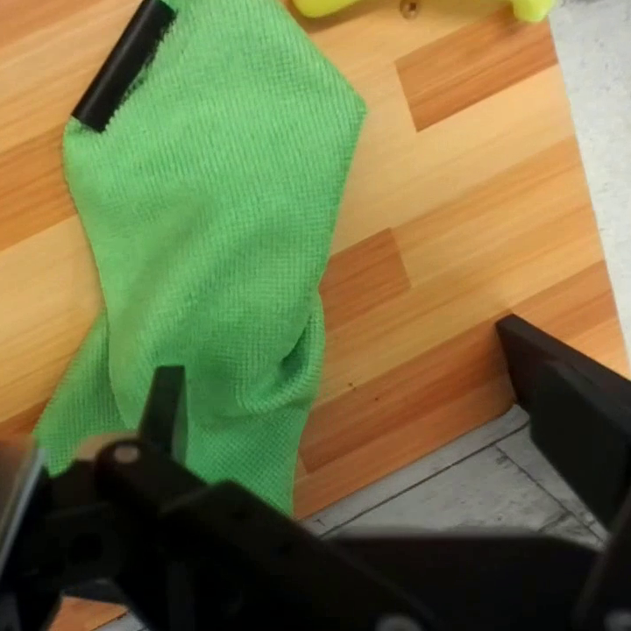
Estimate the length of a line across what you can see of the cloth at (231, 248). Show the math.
True size ≈ 9.1 cm
Edge pixels: (82, 224), (325, 263)
Size in pixels = √((325 − 82)² + (263 − 224)²) = 246 px
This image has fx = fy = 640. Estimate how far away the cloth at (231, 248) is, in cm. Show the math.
Depth = focal length × true size / size in pixels = 640 × 9.1 / 246 = 23.7 cm
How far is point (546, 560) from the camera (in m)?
0.090
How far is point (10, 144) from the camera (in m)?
0.228
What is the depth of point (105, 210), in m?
0.233
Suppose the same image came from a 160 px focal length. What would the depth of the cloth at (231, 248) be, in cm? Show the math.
Depth = focal length × true size / size in pixels = 160 × 9.1 / 246 = 5.9 cm
